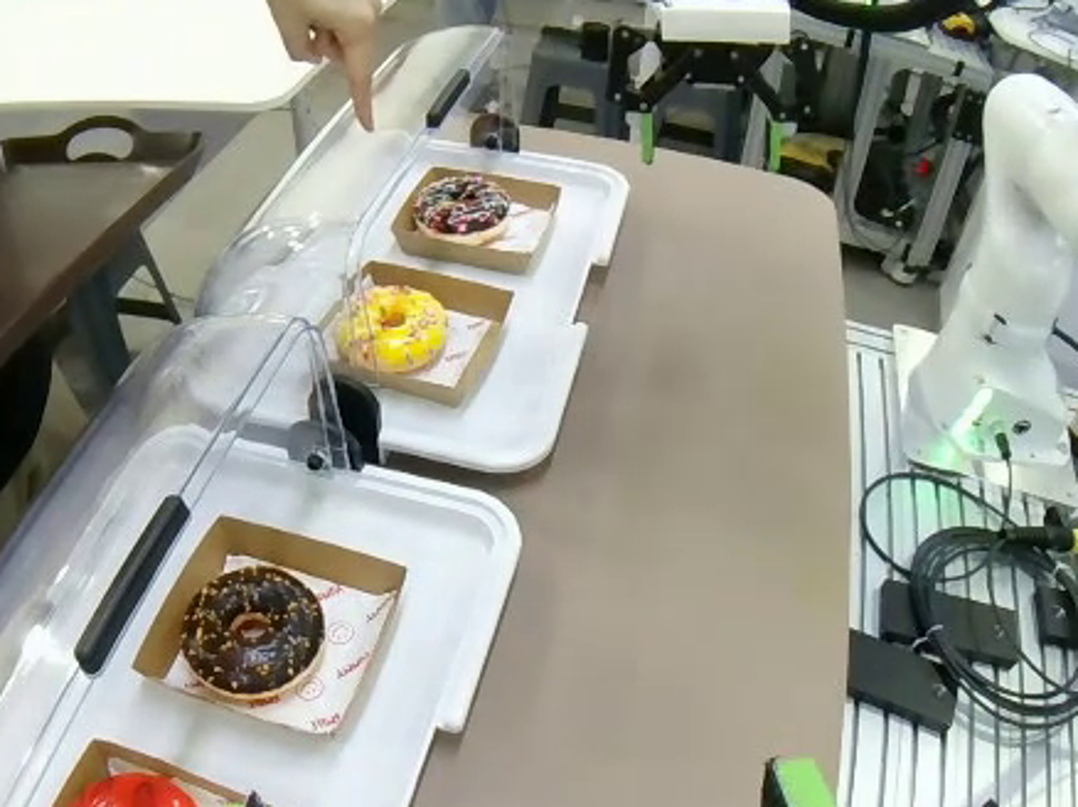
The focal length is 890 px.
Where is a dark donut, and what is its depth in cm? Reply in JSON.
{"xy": [252, 626], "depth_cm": 55.7}
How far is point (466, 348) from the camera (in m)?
0.746
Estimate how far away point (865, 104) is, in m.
1.895
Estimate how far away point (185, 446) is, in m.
0.443
